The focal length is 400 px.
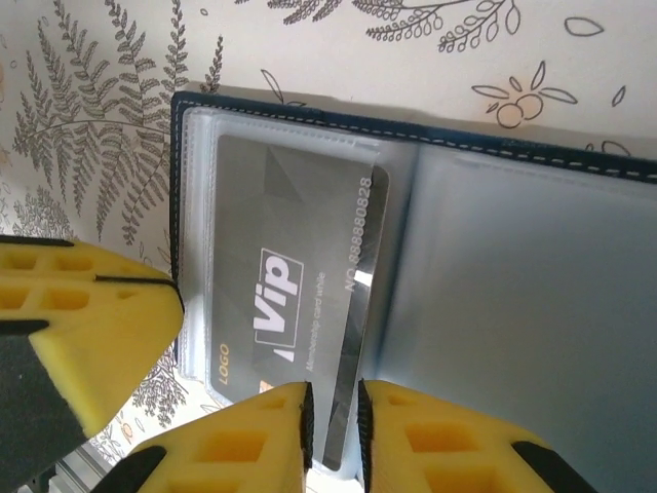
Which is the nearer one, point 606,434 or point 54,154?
point 606,434

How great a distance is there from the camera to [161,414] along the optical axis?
18.2 centimetres

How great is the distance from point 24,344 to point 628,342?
0.410 ft

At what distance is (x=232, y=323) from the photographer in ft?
0.407

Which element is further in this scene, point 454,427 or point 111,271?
point 111,271

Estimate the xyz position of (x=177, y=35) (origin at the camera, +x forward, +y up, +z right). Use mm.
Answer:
(128, 68, -50)

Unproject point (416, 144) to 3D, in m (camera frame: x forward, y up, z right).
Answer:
(0.088, 0.022, 0.019)

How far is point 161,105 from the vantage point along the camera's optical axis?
0.455 ft

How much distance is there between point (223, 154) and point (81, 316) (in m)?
0.055

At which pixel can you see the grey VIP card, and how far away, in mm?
[293, 308], 108 mm

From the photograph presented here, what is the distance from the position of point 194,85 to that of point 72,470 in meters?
0.266

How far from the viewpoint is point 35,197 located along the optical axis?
0.675 ft

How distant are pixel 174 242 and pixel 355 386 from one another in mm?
83

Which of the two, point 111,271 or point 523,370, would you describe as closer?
point 523,370

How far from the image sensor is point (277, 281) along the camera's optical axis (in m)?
0.109

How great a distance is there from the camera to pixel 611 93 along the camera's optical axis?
0.073 metres

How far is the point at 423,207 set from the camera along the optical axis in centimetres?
9.0

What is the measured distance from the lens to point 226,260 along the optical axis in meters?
0.120
